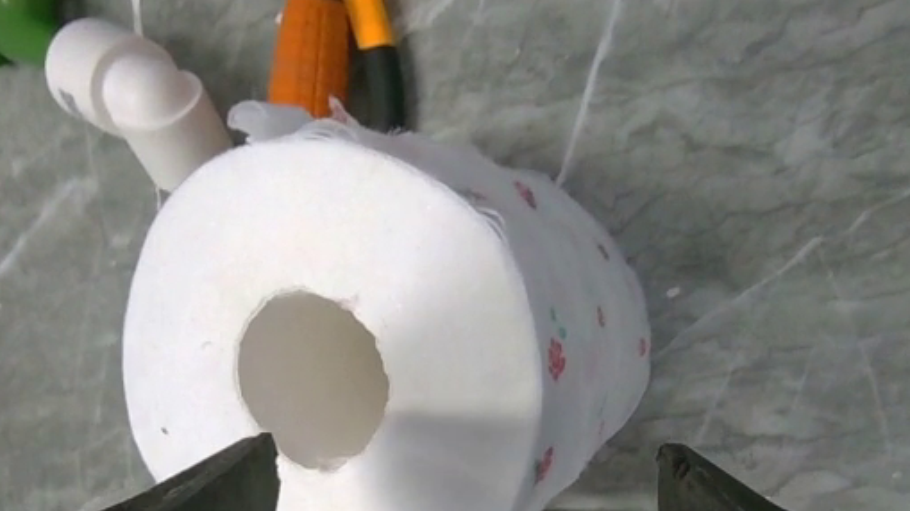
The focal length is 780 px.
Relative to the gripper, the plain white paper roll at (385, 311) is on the left.
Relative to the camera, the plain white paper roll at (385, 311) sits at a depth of six inches.
